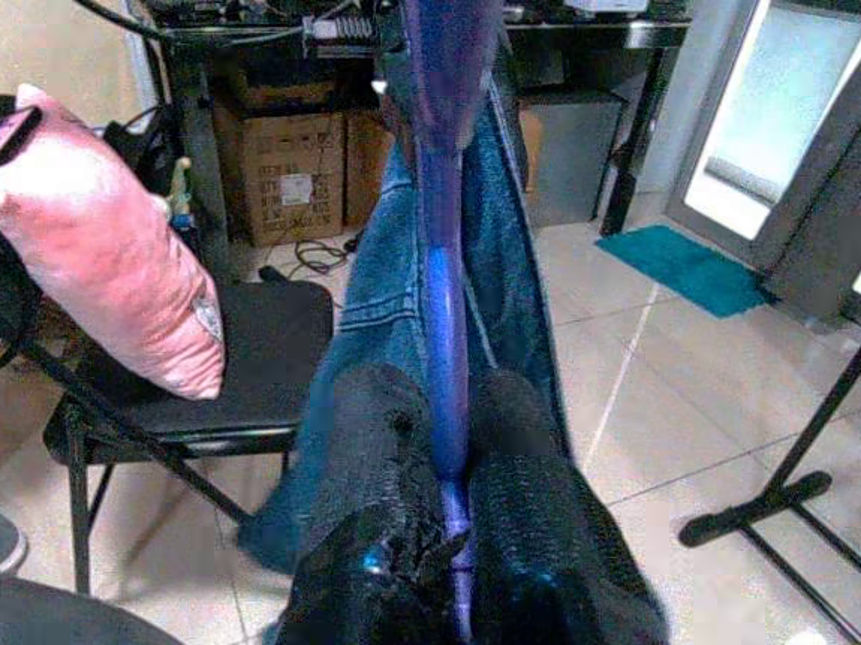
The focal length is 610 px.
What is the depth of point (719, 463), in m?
1.159
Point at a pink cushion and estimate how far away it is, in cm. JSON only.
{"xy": [95, 240], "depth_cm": 64.8}
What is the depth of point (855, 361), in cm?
89.3
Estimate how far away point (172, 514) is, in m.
1.089
